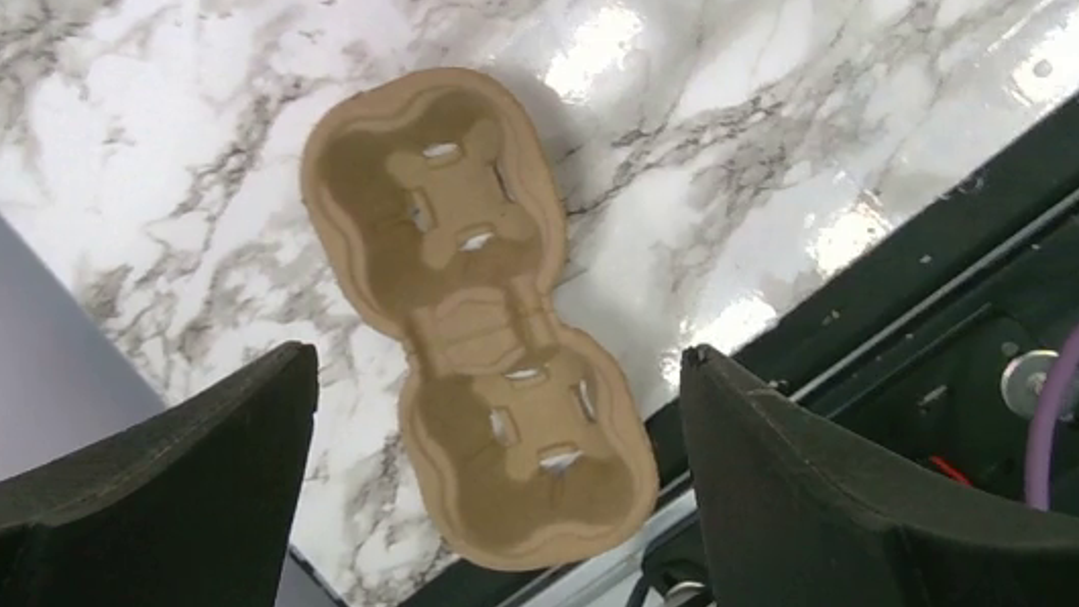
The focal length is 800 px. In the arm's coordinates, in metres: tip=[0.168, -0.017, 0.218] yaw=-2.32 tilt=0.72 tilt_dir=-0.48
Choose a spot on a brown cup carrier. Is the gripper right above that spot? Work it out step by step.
Brown cup carrier: at (475, 314)
Spot straight below the gripper: (629, 216)
Error right in the picture ≈ -0.058 m
Error up in the picture ≈ -0.038 m
Picture right, in the arm's axes = (cos(yaw), sin(yaw)) = (cos(-2.32), sin(-2.32)) = (-0.681, -0.732)
Picture up, in the arm's axes = (-sin(yaw), cos(yaw)) = (0.732, -0.681)
Move = error right × picture right + error up × picture up = -0.058 × (-0.681, -0.732) + (-0.038) × (0.732, -0.681) = (0.012, 0.068) m
Target = tip + move = (0.168, -0.017) + (0.012, 0.068) = (0.180, 0.051) m
Length of the move = √(0.012² + 0.068²) = 0.069 m
Lined up (within 0.02 m)? 0.069 ≥ 0.02, so no
